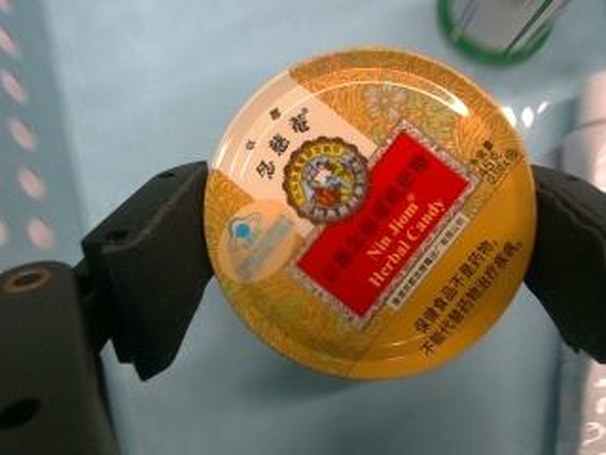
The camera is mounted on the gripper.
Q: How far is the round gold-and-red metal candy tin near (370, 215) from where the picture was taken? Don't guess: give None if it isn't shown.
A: I'd estimate 80 millimetres.
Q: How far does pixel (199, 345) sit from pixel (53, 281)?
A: About 72 millimetres, straight-line.
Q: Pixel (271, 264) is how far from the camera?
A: Roughly 83 millimetres from the viewpoint.
